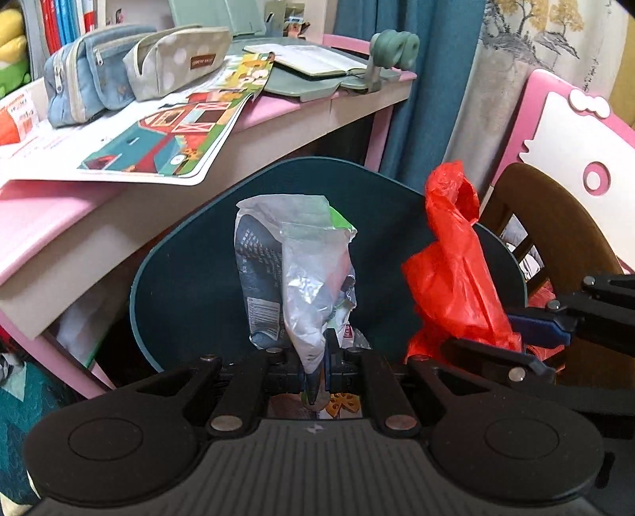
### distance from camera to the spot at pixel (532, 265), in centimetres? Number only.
64.4

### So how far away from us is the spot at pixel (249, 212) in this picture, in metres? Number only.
0.114

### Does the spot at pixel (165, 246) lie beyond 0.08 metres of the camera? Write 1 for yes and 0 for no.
1

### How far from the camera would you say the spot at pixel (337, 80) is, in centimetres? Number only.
44.5

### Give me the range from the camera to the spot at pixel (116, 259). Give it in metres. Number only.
0.255

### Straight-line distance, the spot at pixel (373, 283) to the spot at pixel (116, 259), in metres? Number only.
0.274

